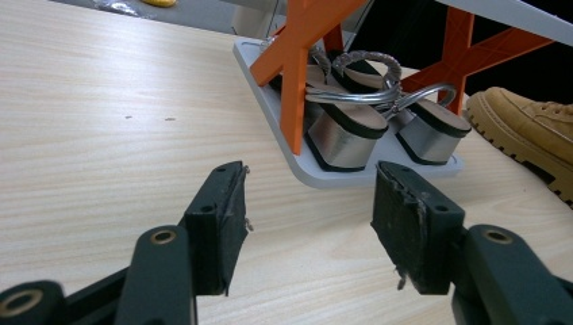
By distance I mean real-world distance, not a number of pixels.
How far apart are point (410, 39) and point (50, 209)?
54.41 inches

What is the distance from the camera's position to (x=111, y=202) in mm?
185

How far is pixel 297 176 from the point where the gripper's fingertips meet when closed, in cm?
14.6

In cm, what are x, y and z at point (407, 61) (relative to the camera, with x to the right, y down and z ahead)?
(53.3, -44.5, 128.6)

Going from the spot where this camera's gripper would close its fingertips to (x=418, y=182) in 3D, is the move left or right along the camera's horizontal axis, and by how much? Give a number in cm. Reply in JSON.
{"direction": "right", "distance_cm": 3.0}

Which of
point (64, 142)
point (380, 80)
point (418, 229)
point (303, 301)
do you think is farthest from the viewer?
point (380, 80)

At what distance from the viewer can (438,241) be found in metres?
0.072

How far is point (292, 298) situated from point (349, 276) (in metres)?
0.048

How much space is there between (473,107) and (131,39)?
0.521 metres

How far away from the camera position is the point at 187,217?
7.1 cm

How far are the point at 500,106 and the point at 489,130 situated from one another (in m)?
0.040

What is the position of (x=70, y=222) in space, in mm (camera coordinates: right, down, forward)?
(-124, 35, 168)

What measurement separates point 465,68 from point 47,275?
42.7 cm

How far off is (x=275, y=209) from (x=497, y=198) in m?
0.300

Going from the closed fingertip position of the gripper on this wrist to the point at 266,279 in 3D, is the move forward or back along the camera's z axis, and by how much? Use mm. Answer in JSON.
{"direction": "forward", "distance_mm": 72}

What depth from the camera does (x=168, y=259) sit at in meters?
0.060

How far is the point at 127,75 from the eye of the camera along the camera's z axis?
11.08 inches

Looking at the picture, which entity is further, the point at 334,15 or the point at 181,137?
the point at 181,137

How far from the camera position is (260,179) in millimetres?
244

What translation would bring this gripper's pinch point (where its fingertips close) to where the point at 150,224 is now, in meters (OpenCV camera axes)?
(-0.095, 0.031, 0.071)

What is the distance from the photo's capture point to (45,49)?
0.875ft

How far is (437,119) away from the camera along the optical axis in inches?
11.97

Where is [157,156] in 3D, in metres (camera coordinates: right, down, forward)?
(-0.099, -0.005, 0.225)

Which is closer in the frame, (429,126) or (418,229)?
(418,229)

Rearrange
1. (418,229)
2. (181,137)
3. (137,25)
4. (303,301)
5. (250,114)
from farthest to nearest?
(137,25) → (250,114) → (181,137) → (303,301) → (418,229)

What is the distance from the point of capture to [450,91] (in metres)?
0.339

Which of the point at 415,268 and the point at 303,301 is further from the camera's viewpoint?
the point at 303,301
